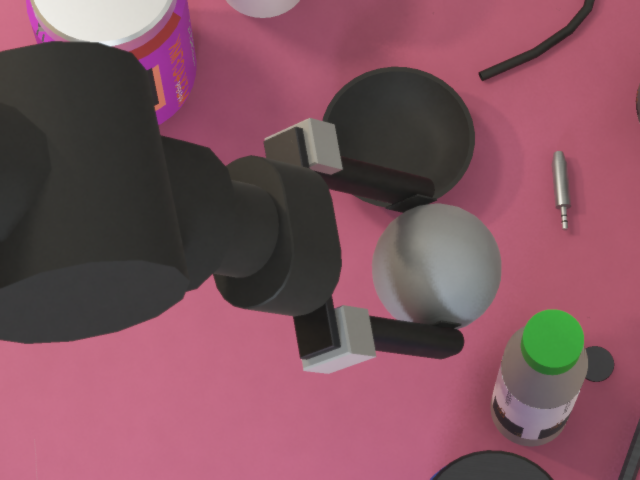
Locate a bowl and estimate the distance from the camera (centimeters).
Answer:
[404, 125], 113.5 centimeters

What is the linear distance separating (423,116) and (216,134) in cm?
12.0

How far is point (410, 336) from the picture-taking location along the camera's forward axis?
954 millimetres

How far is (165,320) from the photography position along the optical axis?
1098mm

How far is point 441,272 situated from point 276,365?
0.150 meters

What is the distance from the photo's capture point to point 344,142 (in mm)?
1127

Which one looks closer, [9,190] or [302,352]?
[9,190]

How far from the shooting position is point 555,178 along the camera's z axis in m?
1.119

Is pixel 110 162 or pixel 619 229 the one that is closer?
pixel 110 162

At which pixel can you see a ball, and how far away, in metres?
[436, 266], 0.976 metres

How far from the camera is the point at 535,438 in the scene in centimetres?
105.5

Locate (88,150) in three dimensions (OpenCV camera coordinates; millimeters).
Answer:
(-91, -35, 770)

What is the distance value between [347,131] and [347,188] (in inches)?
6.40

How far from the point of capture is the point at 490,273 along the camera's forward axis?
989 mm

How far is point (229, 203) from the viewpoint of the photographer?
837 millimetres

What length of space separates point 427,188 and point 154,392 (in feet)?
0.652

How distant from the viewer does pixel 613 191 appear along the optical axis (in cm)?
112.4

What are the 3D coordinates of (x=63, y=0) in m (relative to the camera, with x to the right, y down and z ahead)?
(-0.136, -0.127, 1.040)

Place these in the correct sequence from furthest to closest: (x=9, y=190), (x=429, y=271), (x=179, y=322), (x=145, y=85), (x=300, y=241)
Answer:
(x=179, y=322)
(x=429, y=271)
(x=300, y=241)
(x=145, y=85)
(x=9, y=190)
